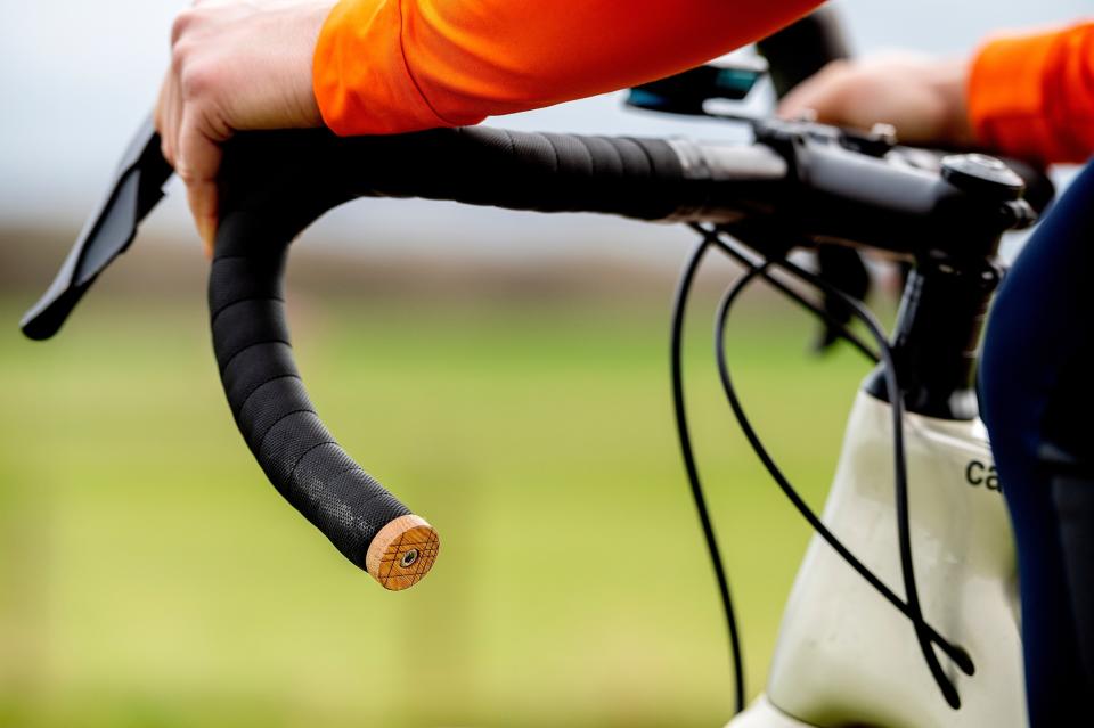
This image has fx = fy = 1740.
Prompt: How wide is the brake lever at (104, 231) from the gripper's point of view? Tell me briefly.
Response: 23mm wide.

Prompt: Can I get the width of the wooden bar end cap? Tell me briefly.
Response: 29mm

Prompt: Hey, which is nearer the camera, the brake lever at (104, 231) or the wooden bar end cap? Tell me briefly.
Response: The wooden bar end cap, I think.

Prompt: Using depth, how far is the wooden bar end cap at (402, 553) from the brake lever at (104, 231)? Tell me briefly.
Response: Approximately 250mm.

